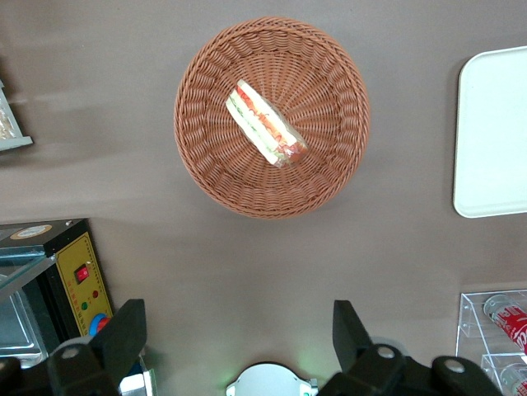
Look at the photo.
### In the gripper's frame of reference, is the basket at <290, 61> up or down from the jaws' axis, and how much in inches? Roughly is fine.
Up by 8 inches.

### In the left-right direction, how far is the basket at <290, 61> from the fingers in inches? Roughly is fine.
Right by 2 inches.

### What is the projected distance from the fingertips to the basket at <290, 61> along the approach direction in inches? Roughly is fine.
Approximately 14 inches.

